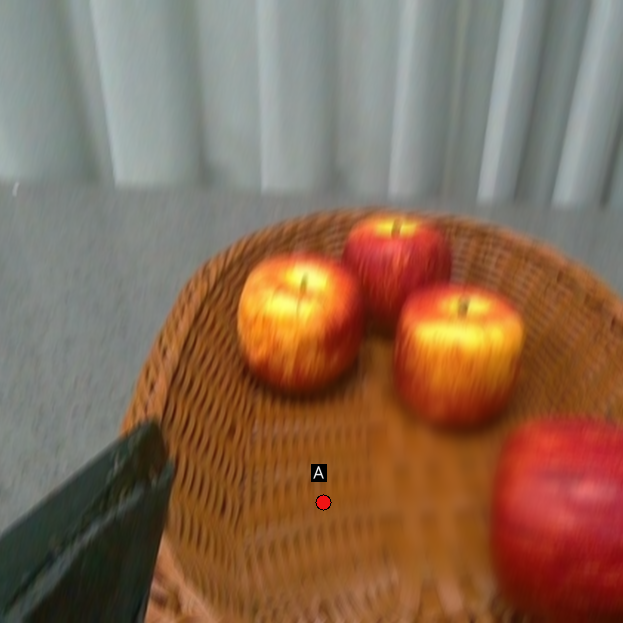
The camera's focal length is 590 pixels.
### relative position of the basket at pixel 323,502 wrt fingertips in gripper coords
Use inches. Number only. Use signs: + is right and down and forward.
-0.8, 5.5, 4.2

